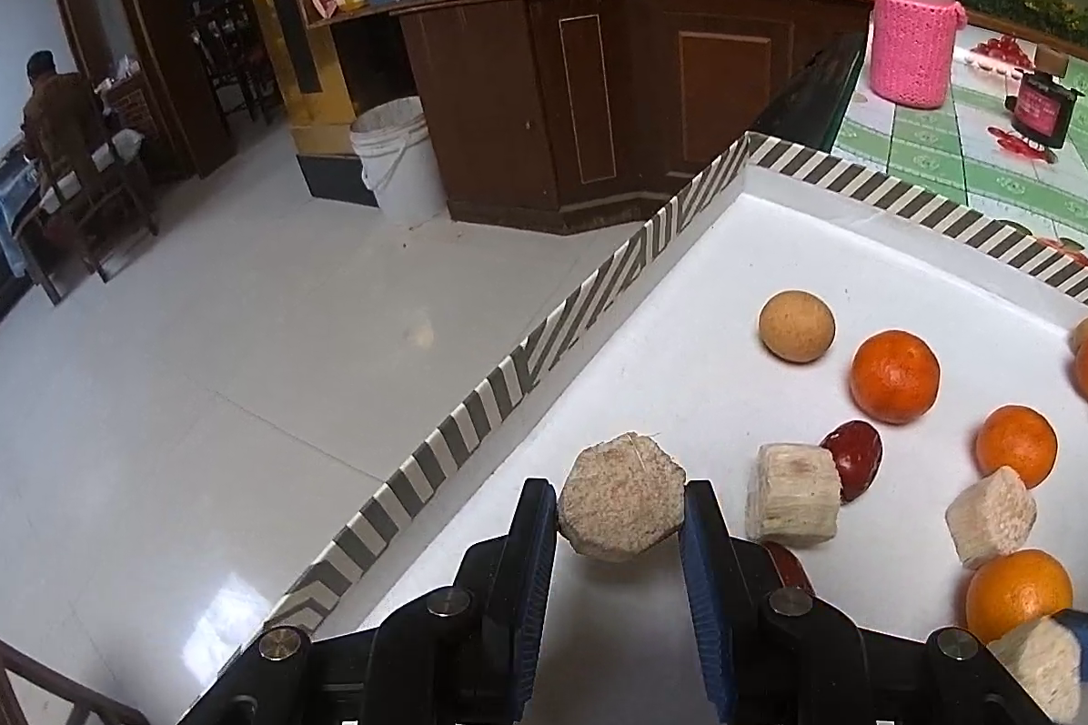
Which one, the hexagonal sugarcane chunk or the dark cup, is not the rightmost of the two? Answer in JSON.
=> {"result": "the hexagonal sugarcane chunk"}
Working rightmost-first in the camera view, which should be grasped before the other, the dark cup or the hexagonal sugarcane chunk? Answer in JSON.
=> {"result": "the dark cup"}
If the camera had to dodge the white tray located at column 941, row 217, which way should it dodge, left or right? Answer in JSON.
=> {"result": "left"}
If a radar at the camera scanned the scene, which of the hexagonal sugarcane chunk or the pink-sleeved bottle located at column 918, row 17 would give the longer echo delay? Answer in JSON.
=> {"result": "the pink-sleeved bottle"}
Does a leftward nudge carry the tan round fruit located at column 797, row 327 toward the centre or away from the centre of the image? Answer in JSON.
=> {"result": "toward the centre"}
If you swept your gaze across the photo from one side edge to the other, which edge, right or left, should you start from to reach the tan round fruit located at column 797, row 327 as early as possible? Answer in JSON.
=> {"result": "right"}
